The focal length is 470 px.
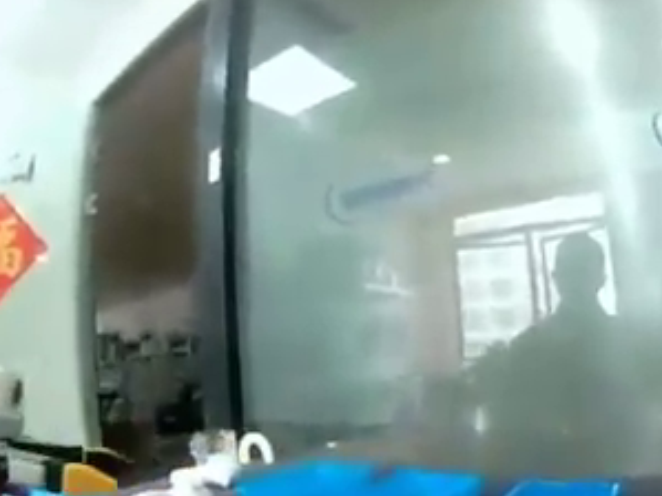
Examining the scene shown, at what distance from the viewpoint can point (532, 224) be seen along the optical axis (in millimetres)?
708

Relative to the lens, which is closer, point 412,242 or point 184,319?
point 412,242

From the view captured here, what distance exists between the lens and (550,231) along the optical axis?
0.687 metres

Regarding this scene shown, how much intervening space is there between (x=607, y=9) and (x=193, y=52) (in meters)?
1.276

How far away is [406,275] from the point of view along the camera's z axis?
84.5 centimetres

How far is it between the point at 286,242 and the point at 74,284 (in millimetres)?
1155

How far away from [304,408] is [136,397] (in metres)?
0.874

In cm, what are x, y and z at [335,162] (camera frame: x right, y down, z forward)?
(0.8, -18.3, 98.8)

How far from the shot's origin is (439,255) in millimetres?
807

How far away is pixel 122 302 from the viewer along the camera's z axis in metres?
1.603

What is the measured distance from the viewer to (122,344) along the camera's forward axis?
5.209 ft

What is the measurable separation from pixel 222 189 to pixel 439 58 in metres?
0.605

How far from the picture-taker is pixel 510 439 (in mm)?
676

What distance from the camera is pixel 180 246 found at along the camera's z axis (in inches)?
54.63

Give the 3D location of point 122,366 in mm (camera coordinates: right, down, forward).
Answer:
(-779, 402, 1582)

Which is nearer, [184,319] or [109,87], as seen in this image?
[184,319]

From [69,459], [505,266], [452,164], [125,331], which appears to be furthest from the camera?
[125,331]

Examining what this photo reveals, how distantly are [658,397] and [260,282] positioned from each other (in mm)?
856

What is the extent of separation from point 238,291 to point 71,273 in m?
1.013

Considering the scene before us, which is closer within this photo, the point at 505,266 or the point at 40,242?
the point at 505,266

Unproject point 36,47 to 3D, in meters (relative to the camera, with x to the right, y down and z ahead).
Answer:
(-1.346, -1.045, 1.752)

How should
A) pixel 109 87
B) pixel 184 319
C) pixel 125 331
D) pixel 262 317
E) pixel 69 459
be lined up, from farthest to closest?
pixel 109 87
pixel 125 331
pixel 184 319
pixel 262 317
pixel 69 459

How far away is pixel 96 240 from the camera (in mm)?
1789
